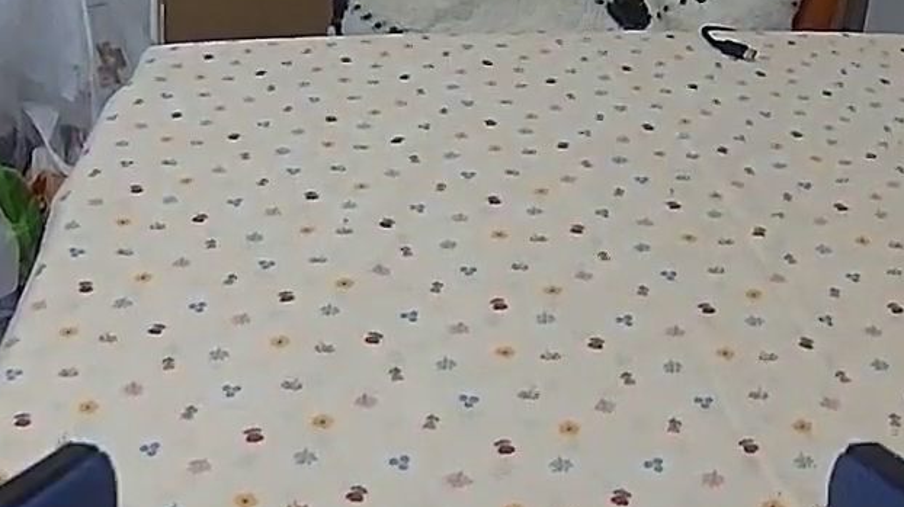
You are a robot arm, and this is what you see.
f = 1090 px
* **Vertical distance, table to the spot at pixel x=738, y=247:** 0.000 m.
